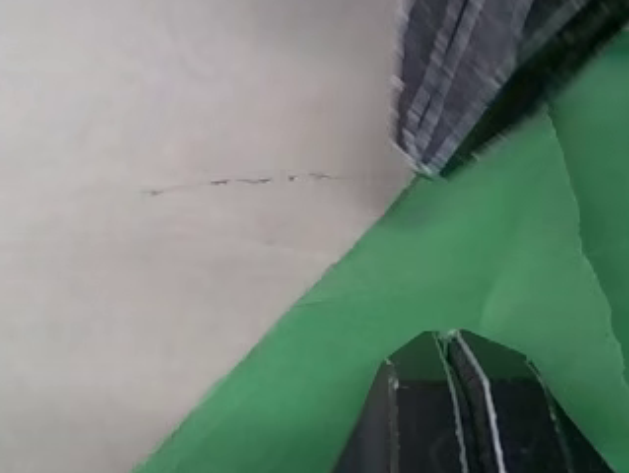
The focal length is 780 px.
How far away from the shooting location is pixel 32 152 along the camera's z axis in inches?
5.64

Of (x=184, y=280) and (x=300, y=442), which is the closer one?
(x=300, y=442)

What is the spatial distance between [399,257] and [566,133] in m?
0.032

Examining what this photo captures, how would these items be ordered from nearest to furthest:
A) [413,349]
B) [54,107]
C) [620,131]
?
[413,349] → [620,131] → [54,107]

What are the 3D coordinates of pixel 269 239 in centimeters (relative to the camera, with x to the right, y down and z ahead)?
(-0.7, 0.1, 12.3)

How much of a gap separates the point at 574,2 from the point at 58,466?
0.089 meters

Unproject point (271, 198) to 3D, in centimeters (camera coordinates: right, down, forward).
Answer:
(-0.7, -0.6, 12.8)

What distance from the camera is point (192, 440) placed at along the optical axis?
0.332ft

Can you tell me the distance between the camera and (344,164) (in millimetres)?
129

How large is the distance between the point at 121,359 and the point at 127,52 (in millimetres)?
67

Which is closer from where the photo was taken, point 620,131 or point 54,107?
point 620,131

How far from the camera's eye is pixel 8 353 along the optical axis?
11.8 centimetres

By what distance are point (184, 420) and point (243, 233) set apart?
33mm

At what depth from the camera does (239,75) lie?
14.6 cm

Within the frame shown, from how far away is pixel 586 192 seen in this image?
0.361ft

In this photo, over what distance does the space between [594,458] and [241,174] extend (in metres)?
0.081

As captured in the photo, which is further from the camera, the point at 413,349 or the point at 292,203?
the point at 292,203

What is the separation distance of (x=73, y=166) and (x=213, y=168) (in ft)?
0.083

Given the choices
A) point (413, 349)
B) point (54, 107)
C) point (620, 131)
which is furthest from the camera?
point (54, 107)

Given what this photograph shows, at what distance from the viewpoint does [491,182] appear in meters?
0.115

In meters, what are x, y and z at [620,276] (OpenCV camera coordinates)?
(0.041, 0.005, 0.102)

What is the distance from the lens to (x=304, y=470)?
3.57 inches

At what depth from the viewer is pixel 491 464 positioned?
0.064m
